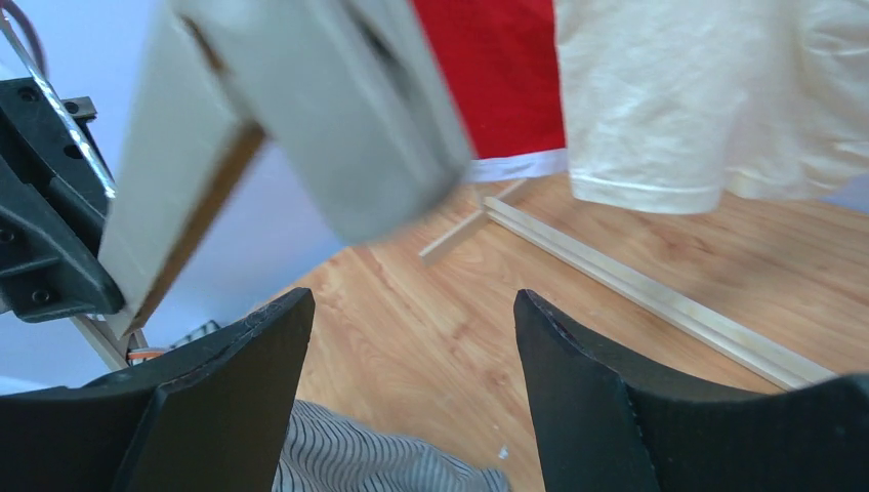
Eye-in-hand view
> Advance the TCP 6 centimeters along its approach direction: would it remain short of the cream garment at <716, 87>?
Yep.
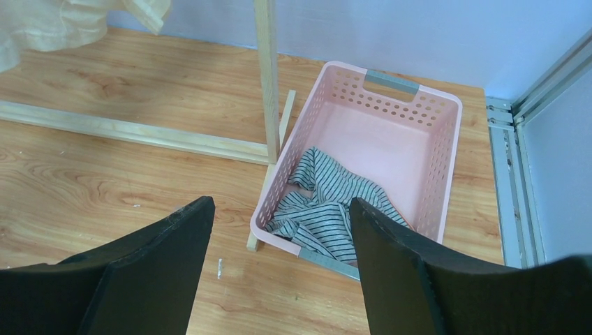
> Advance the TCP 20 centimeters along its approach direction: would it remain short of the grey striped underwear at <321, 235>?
Nope.
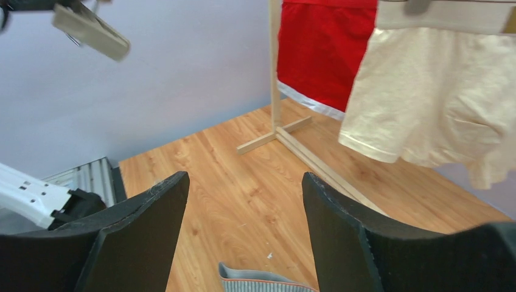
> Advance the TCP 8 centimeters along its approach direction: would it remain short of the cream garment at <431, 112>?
Yep.
